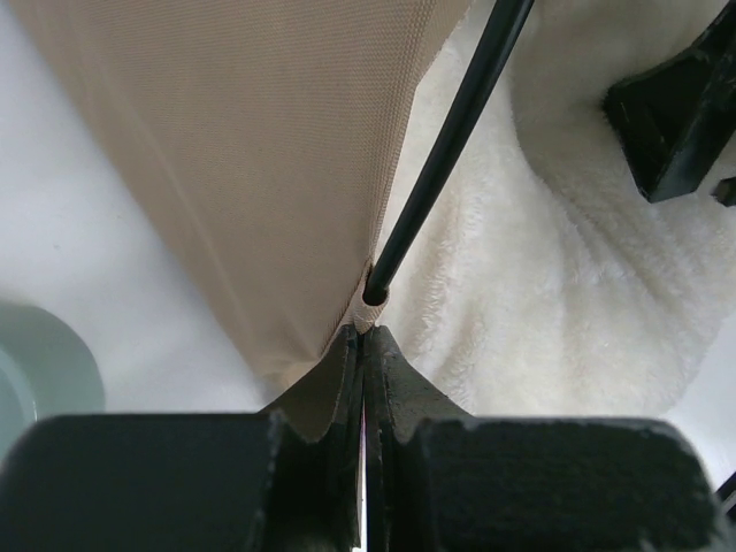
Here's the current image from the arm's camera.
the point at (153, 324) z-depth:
30 cm
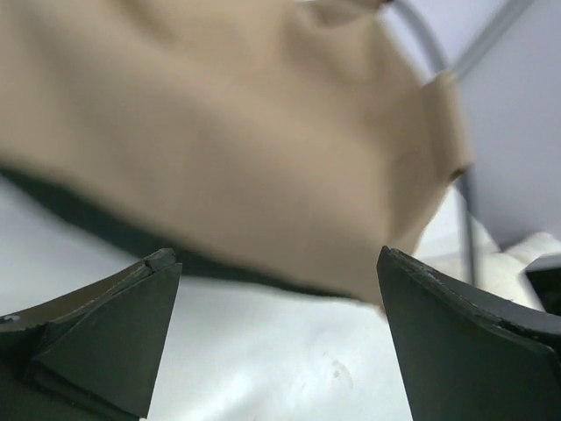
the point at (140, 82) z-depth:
20 cm
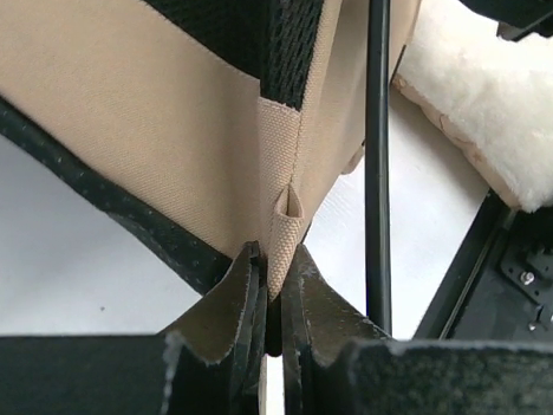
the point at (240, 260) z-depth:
12 cm
